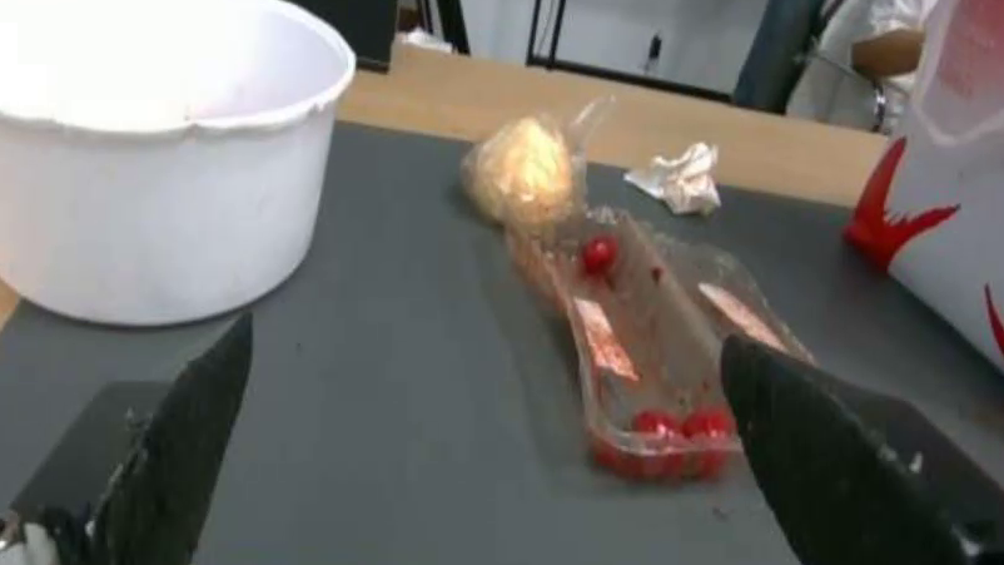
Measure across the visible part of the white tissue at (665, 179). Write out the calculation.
Actual size ≈ 7.4 cm
Edge pixels: (626, 181), (712, 178)
Apparent size = √((712 − 626)² + (181 − 178)²) = 86 px
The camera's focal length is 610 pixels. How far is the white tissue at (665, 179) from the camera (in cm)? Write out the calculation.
Depth = focal length × actual size ÷ apparent size = 610 × 7.4 ÷ 86 = 52.5 cm
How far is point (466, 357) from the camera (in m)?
0.348
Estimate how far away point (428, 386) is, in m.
0.326
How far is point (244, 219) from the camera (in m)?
0.308
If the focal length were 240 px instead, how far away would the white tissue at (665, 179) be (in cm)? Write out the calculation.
Depth = focal length × actual size ÷ apparent size = 240 × 7.4 ÷ 86 = 20.7 cm
